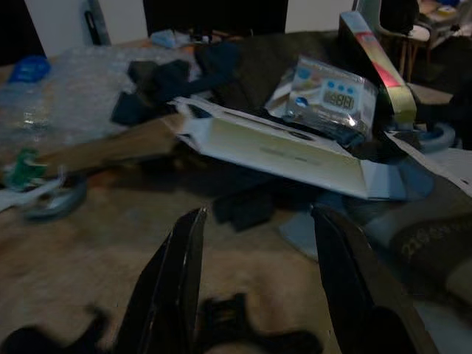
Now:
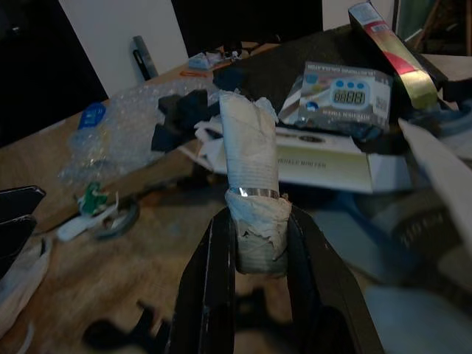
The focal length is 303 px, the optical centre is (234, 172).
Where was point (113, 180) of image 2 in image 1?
[57, 149]
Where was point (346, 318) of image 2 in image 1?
on the gripper
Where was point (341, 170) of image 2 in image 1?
[337, 172]
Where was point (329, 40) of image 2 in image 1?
[316, 41]
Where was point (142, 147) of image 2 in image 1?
[99, 116]
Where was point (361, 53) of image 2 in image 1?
[348, 59]
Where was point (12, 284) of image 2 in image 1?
out of view
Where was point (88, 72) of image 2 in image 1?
[24, 23]
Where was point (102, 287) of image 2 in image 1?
[31, 282]
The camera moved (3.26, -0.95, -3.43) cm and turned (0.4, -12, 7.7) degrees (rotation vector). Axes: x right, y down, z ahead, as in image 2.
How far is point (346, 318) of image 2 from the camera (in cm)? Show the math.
Match in image 1: it moves with the camera, so can't triangulate
Depth ≈ 6.3 cm
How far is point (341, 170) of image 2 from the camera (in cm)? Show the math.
Match in image 1: (337, 172)
Lens distortion: small
Without the rotation = (337, 172) rotated by (-0.4, 12, -7.7) degrees = (413, 154)
Disparity in x = 413 − 341 = 72 px
Pixels from centre = 413 − 234 = 179 px
Depth = (focal length × move right − pixels from centre × move ahead) ÷ disparity = (303 × 3.26 − 179 × (-3.43)) ÷ 72 = (987.78 − (-613.97)) ÷ 72 = 1601.75 ÷ 72 = 22.2 cm
